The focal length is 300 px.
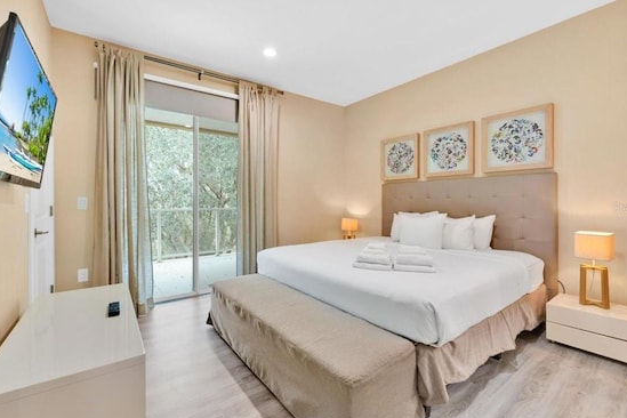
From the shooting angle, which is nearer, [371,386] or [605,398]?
[371,386]

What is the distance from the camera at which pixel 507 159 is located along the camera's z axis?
314 cm

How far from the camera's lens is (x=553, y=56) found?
9.27 ft

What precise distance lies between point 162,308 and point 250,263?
1.12 meters

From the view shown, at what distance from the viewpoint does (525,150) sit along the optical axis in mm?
3007

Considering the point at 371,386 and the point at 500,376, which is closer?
the point at 371,386

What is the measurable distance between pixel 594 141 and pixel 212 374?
143 inches

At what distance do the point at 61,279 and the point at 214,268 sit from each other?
166 cm

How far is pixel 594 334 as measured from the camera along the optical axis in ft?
7.52

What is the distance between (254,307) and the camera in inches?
82.4

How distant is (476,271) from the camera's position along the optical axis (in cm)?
219

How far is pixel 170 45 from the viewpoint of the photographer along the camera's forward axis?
9.80ft

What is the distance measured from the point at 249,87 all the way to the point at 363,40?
1611mm

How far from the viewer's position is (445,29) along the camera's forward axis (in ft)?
9.24

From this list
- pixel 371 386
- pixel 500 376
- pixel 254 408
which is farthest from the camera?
pixel 500 376

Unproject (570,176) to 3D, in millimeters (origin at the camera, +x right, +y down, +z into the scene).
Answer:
(2321, -295, 2756)

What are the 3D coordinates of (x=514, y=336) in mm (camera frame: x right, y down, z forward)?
(1513, 963, 2292)

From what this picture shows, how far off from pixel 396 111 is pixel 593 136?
2156 mm

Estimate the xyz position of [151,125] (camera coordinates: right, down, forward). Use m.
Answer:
(-1.92, -0.99, 3.42)

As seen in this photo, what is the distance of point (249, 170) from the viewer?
385 cm

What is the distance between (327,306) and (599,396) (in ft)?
5.60

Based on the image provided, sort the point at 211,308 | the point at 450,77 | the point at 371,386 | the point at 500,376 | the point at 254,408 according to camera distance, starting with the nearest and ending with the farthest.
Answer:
1. the point at 371,386
2. the point at 254,408
3. the point at 500,376
4. the point at 211,308
5. the point at 450,77

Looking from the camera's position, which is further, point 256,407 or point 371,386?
point 256,407
